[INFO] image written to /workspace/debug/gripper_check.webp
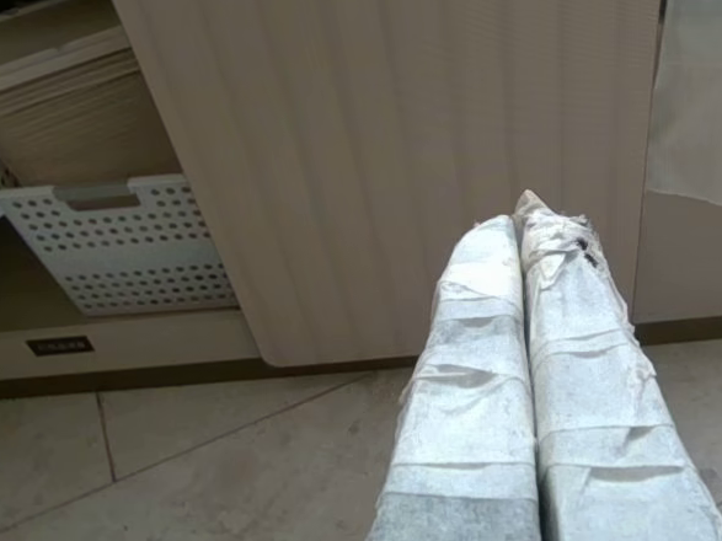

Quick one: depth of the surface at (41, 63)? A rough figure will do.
about 30 inches

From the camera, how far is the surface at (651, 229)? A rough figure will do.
about 29 inches

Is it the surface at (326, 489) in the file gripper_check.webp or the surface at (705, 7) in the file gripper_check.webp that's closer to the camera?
the surface at (705, 7) in the file gripper_check.webp

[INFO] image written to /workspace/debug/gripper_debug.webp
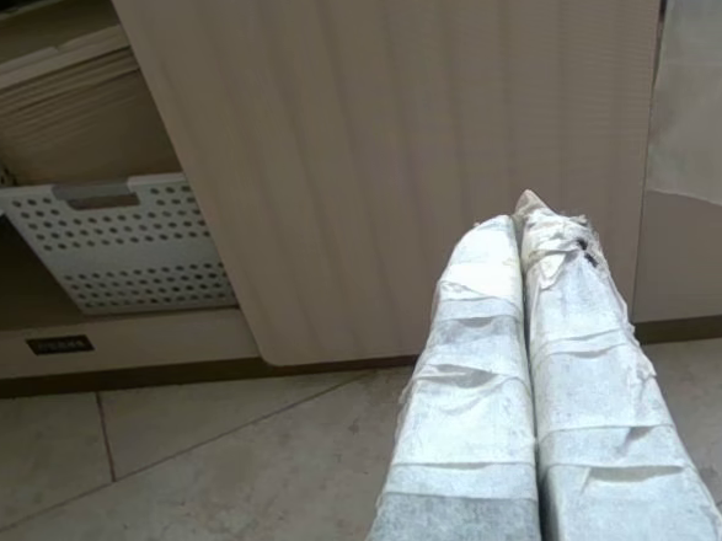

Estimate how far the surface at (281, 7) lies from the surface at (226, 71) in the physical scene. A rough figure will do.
about 3 inches

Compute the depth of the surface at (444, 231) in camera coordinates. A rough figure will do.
about 30 inches

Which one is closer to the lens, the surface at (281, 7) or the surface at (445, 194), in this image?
the surface at (281, 7)

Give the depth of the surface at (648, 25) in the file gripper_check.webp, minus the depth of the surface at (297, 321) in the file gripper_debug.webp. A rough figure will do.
-11 inches

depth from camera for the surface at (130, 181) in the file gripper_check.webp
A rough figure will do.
about 32 inches

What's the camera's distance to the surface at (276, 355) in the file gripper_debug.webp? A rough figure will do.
about 35 inches

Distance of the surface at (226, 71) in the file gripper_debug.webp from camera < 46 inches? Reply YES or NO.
YES

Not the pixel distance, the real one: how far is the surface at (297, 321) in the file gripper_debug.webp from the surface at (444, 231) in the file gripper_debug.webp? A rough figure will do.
about 8 inches

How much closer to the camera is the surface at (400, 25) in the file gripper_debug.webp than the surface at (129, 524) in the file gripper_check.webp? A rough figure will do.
10 inches

